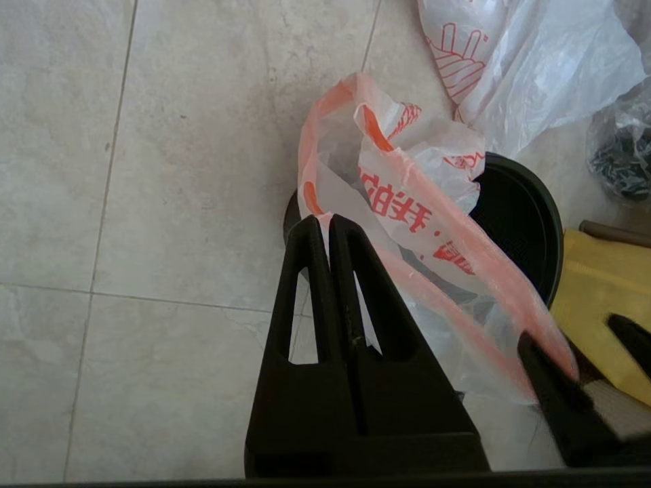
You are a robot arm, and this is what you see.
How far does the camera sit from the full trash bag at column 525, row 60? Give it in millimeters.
I'd estimate 627mm.

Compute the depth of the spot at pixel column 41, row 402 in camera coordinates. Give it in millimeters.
The camera is 577mm from the spot at pixel column 41, row 402.

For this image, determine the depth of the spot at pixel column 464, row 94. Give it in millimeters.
665mm.

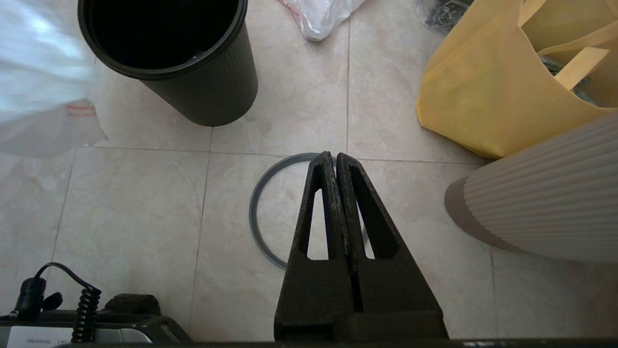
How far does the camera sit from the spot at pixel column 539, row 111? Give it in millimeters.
I'd estimate 423mm.

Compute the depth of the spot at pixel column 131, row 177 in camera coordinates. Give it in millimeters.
The camera is 686mm from the spot at pixel column 131, row 177.

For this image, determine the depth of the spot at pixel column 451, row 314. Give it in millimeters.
618mm.

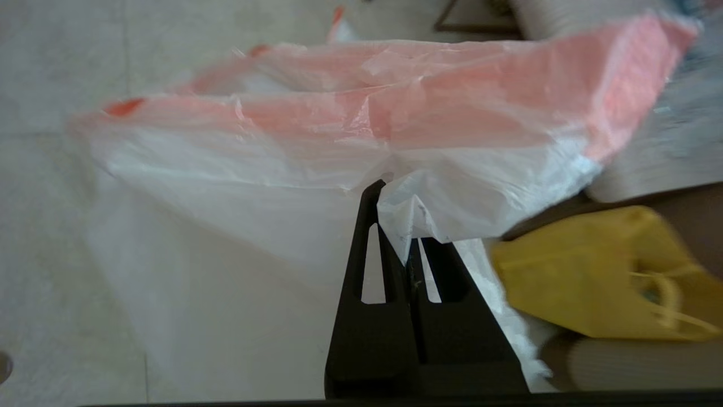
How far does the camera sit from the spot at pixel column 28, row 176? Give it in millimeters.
I'd estimate 711mm.

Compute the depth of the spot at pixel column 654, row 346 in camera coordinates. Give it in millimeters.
The camera is 642mm from the spot at pixel column 654, row 346.

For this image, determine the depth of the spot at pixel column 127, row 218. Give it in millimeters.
722mm.

